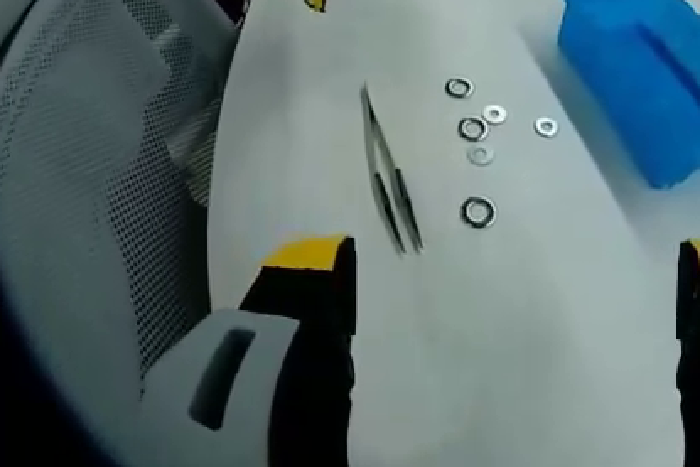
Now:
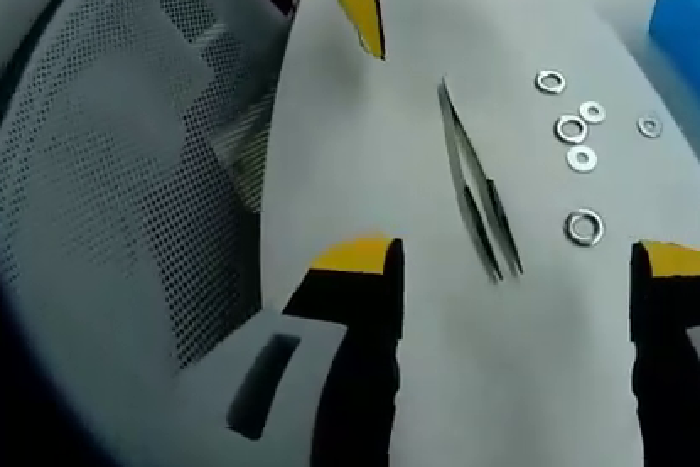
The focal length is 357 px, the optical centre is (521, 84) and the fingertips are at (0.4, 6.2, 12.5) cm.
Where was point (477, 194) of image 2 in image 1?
[387, 180]
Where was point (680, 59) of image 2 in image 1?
[584, 69]
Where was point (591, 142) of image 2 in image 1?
[490, 139]
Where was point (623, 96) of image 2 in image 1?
[525, 101]
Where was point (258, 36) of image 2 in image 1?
[210, 41]
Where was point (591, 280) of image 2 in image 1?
[484, 258]
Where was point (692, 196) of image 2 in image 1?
[584, 189]
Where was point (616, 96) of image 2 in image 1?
[518, 101]
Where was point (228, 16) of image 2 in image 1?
[185, 19]
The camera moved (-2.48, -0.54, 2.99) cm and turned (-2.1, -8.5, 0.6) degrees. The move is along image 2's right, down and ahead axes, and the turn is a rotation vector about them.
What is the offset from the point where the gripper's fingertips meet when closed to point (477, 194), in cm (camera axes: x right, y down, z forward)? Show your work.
Same point in image 1: (387, 180)
Lens distortion: too large to triangulate
Depth by eye ≈ 17.1 cm
Right of the camera ≈ -2.2 cm
Down from the camera ≈ 5.5 cm
From the fingertips = (right, down, depth) − fingertips = (-2.2, 5.5, 17.1) − (0.4, 6.2, 12.5) = (-2.6, -0.7, 4.6) cm
Would closing now pinch that exact spot? no
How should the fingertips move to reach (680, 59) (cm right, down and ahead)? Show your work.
Same point in image 1: (584, 69)
Lens distortion: too large to triangulate
Depth by eye ≈ 23.5 cm
Right of the camera ≈ 11.3 cm
Down from the camera ≈ -1.7 cm
From the fingertips = (right, down, depth) − fingertips = (11.3, -1.7, 23.5) − (0.4, 6.2, 12.5) = (10.9, -7.9, 11.0) cm
Would closing now pinch that exact spot? no
